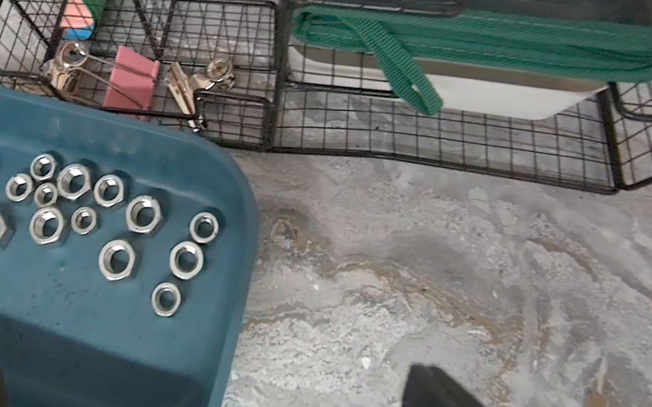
depth to pixel (466, 38)	0.229 metres
pixel (424, 101) z distance from camera	0.217 metres
measured depth of pixel (72, 12)	0.272 metres
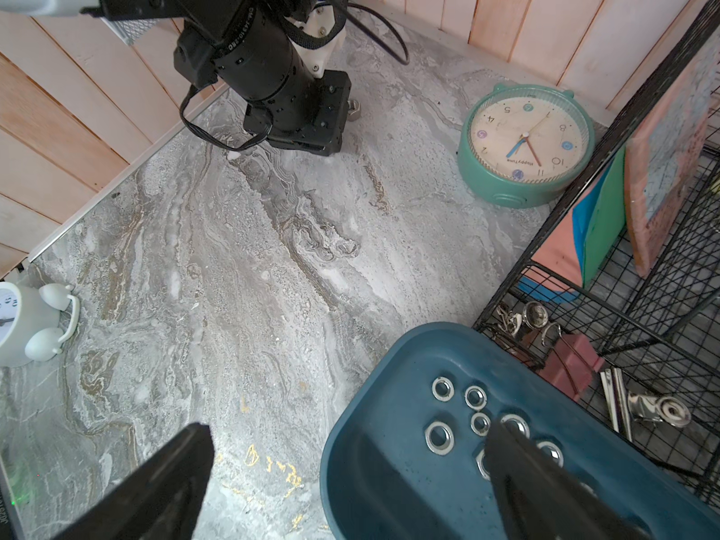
depth to pixel (209, 230)	0.372 metres
pixel (533, 91) z distance from camera	0.329 metres
measured depth of pixel (352, 308)	0.317 metres
